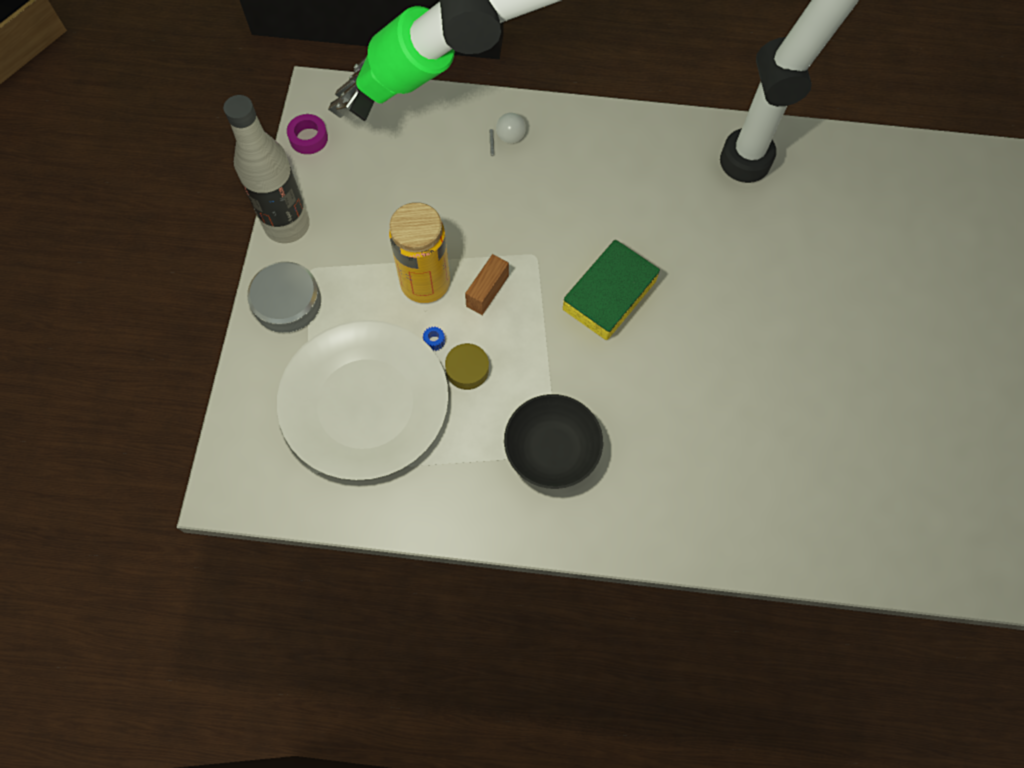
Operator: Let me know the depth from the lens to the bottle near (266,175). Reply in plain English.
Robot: In camera coordinates, the bottle near (266,175) has a depth of 101.5 centimetres.
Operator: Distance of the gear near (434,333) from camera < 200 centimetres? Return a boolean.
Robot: true
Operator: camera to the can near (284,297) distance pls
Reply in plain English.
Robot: As far as I can tell, the can near (284,297) is 107.8 centimetres from the camera.
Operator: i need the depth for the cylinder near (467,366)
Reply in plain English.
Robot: The cylinder near (467,366) sits 106.3 centimetres from the camera.
